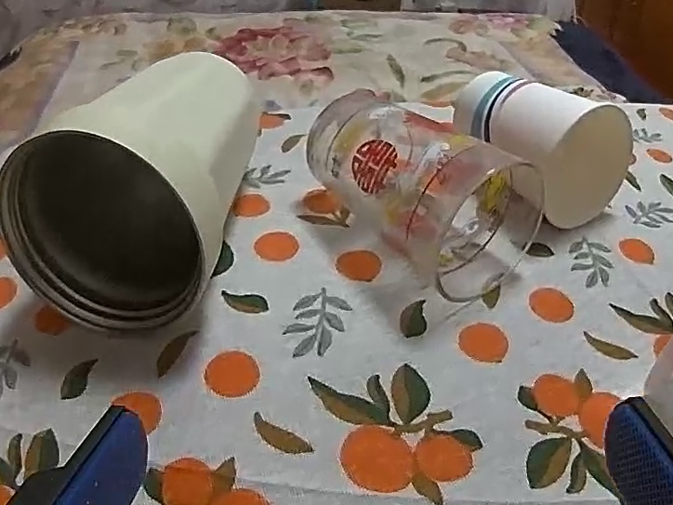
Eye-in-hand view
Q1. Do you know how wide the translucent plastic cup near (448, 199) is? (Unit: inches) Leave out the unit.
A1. 2.1

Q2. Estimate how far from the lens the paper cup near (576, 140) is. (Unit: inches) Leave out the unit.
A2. 10.2

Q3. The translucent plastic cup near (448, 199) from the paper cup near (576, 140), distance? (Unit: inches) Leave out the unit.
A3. 3.5

